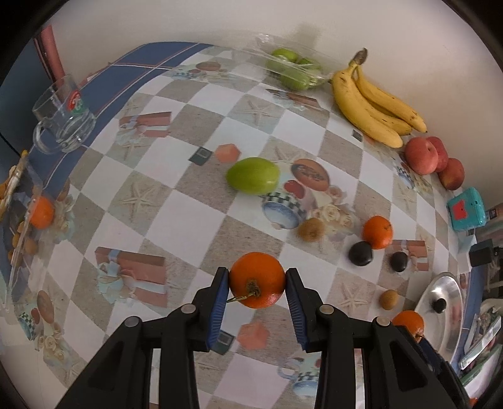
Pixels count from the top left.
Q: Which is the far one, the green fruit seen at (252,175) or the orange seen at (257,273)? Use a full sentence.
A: Of the green fruit seen at (252,175) and the orange seen at (257,273), the one farther from the camera is the green fruit.
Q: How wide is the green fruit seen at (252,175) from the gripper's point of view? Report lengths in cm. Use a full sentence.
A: The width of the green fruit seen at (252,175) is 4.8 cm.
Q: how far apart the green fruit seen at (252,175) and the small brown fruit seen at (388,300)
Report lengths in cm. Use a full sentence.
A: The green fruit seen at (252,175) and the small brown fruit seen at (388,300) are 21.0 cm apart.
